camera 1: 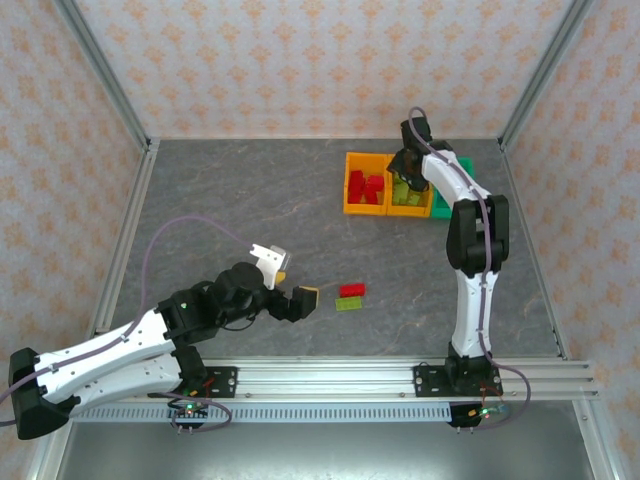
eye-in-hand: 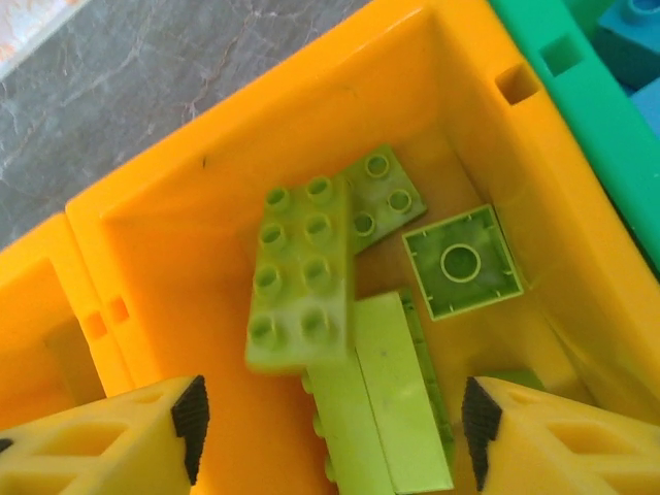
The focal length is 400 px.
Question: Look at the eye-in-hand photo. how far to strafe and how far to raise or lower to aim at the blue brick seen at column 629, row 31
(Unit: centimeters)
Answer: right by 8.0, up by 7.7

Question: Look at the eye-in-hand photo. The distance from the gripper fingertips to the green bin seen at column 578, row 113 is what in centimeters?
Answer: 7.9

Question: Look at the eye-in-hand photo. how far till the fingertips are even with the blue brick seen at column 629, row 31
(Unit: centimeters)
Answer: 5.5

